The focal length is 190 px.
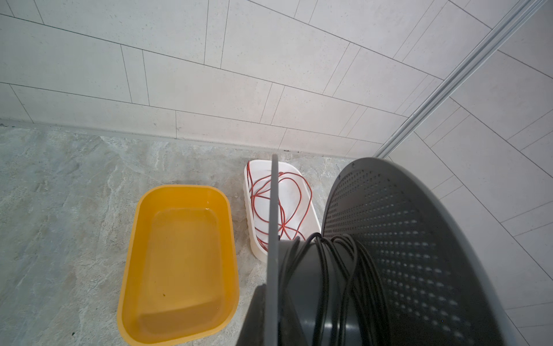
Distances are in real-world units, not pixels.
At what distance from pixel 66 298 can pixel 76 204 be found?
6.25 inches

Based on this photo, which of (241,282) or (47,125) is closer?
(241,282)

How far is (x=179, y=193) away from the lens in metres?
0.396

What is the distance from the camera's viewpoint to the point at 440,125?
64.8 cm

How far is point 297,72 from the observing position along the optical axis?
19.87 inches

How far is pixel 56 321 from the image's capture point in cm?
27.2

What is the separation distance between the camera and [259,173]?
531 mm

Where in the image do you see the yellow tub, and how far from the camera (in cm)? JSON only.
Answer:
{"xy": [140, 239], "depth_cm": 33.4}

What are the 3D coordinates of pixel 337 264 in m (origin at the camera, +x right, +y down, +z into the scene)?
(0.042, 0.045, 0.115)

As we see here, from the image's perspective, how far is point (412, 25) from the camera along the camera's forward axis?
1.554 feet

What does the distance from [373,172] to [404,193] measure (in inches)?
1.05

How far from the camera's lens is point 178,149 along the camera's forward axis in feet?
1.720

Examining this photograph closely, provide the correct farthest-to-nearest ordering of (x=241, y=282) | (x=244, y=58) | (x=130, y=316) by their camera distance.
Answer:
(x=244, y=58) > (x=241, y=282) > (x=130, y=316)

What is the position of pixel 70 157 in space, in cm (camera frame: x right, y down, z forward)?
(-42.3, -5.5, 41.6)

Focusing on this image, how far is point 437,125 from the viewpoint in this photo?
25.83 inches

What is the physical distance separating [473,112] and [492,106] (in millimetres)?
38

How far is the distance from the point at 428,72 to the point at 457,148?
0.776ft
